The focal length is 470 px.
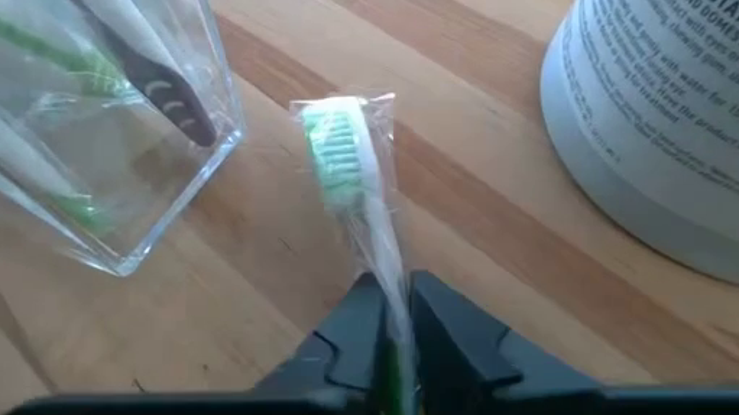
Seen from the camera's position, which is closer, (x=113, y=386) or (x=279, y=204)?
(x=113, y=386)

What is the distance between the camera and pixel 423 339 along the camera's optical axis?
0.305 feet

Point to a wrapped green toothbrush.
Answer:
[350, 165]

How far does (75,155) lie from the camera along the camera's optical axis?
121 mm

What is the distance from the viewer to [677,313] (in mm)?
109

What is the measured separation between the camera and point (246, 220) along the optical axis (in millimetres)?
119

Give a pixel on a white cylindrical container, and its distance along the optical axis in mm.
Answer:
[694, 109], 87 mm

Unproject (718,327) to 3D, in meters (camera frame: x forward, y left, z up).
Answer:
(0.108, -0.079, -0.027)

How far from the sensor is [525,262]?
0.12 m

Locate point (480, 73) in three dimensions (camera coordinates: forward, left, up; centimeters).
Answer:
(14.4, -3.4, 4.1)

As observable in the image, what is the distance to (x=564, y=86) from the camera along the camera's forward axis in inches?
4.78

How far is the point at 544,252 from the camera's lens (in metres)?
0.12

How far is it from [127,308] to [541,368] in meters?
0.09

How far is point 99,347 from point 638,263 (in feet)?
0.42

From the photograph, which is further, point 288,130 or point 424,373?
point 288,130

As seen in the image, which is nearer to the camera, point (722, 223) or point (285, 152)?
point (722, 223)

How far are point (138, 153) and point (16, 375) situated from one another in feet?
0.20

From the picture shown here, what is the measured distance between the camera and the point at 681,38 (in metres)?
0.08

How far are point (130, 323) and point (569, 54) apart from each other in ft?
0.41
